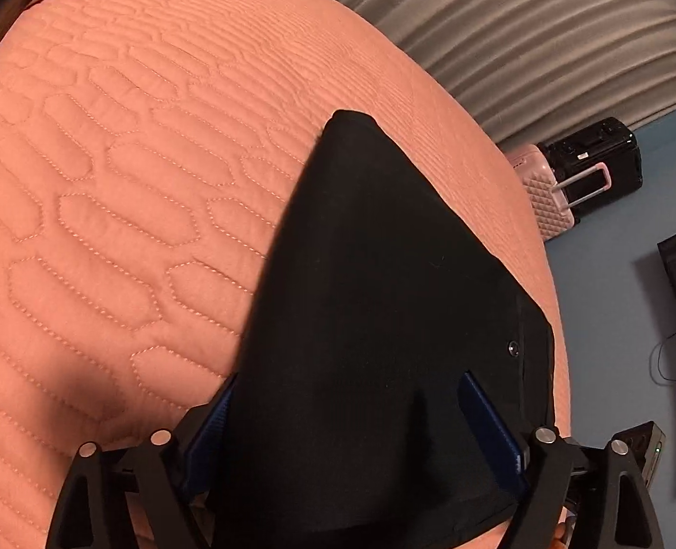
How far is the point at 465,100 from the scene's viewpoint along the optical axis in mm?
1129

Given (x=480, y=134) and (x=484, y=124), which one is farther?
(x=484, y=124)

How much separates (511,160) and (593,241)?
53.7 centimetres

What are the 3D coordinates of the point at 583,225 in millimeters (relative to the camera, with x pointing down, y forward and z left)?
(-278, 1074, -1172)

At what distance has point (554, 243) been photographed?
1.19 meters

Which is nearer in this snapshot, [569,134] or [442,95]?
[442,95]

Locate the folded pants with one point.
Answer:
(372,339)

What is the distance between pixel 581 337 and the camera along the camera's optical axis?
88.4 centimetres

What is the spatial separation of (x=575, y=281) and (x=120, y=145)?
1458 mm

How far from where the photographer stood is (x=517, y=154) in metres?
1.10

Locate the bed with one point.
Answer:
[116,216]

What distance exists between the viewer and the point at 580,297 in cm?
96.2

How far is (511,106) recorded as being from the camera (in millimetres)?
1057

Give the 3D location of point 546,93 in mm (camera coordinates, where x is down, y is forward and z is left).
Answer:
(-867, 928, -917)

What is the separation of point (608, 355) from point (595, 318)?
6.74 inches

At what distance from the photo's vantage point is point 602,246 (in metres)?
0.95

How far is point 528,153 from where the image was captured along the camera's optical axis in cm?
103.7

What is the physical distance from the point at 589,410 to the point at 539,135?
1.24 metres
